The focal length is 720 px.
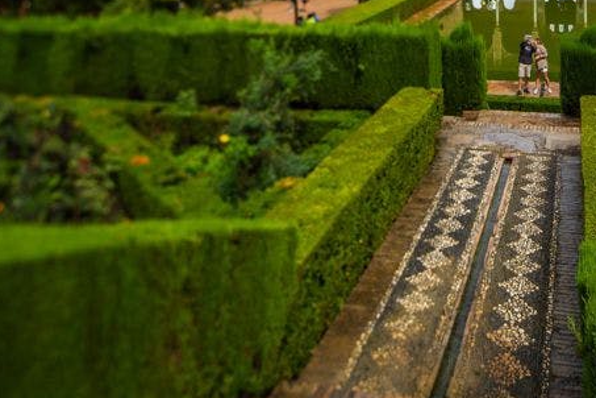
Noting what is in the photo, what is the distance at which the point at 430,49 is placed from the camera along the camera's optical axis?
1112cm

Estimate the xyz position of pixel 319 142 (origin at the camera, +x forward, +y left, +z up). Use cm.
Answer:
(932, -29, 72)

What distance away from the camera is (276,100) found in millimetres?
8794

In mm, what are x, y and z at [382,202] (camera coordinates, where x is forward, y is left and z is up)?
(6733, -796, -29)

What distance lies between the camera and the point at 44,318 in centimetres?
206

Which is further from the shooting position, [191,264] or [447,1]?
[447,1]

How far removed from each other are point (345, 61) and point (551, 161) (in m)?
3.61

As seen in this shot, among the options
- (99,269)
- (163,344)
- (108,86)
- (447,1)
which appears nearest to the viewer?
(99,269)

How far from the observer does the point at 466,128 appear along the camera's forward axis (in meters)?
10.9

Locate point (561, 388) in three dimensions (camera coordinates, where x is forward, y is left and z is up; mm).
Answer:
(4562, -1697, -1218)

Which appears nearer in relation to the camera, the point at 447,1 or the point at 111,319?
the point at 111,319

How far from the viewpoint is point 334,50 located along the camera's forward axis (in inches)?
433

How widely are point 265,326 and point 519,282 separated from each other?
2899mm

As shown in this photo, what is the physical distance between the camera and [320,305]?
517cm

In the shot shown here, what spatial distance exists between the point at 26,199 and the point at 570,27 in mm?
21968

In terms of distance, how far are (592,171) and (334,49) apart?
514cm

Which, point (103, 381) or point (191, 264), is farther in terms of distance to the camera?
point (191, 264)

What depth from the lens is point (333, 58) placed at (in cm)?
1098

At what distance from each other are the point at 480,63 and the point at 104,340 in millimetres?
10896

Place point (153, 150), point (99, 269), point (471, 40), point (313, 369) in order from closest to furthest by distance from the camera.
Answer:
1. point (99, 269)
2. point (313, 369)
3. point (153, 150)
4. point (471, 40)

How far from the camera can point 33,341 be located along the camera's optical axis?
6.64 ft

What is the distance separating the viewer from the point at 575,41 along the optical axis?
11.7m

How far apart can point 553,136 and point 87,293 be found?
917 cm
